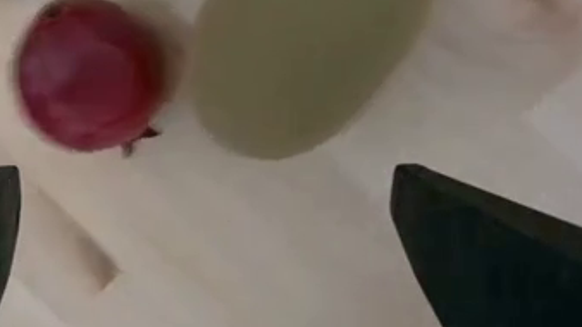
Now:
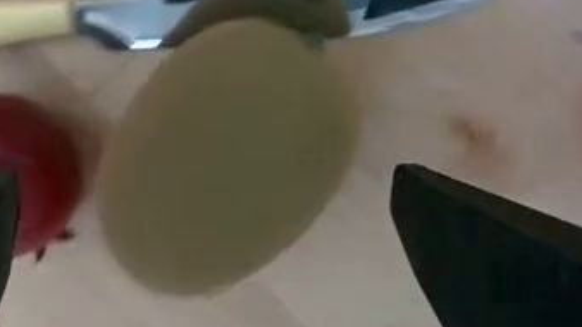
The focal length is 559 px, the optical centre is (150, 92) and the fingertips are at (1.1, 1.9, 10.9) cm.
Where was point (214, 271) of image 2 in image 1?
[290, 136]
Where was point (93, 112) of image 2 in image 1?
[174, 16]
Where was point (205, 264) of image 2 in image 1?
[283, 131]
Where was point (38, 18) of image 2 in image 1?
out of view
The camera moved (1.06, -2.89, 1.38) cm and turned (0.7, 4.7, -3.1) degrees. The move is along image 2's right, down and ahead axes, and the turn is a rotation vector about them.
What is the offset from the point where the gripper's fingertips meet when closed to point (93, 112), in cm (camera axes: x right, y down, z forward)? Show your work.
Same point in image 1: (174, 16)
Lens distortion: small
With the camera's turn undone = (174, 16) rotated by (-0.7, -4.7, 3.1) degrees = (132, 23)
Shift in y = 23 - 112 = -89 px
Pixels from centre = 23 - 92 = -69 px
Depth = (focal length × move down - pixels from centre × move ahead) / shift = (559 × (-2.89) - (-69) × 1.38) / (-89) = (-1615.51 - (-95.22)) / (-89) = -1520.29 / (-89) = 17.1 cm
Right of the camera = (x - centre x) × depth / focal length = (93 - 150) × 17.1 / 559 = -1.7 cm
Down from the camera = (y - centre y) × depth / focal length = (112 - 92) × 17.1 / 559 = 0.6 cm
Offset = (right, down, depth) - fingertips = (-1.7, 0.6, 17.1) - (1.1, 1.9, 10.9) = (-2.8, -1.3, 6.2) cm
Is that point where the fingertips would close? no
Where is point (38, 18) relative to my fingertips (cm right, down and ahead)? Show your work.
Same point in image 1: out of view, so can't triangulate
Depth ≈ 16.2 cm
Right of the camera = (x - centre x) × depth / focal length = (38 - 150) × 16.2 / 559 = -3.2 cm
Down from the camera = (y - centre y) × depth / focal length = (18 - 92) × 16.2 / 559 = -2.1 cm
Offset = (right, down, depth) - fingertips = (-3.2, -2.1, 16.2) - (1.1, 1.9, 10.9) = (-4.3, -4.0, 5.3) cm
Is that point where the fingertips would close? no
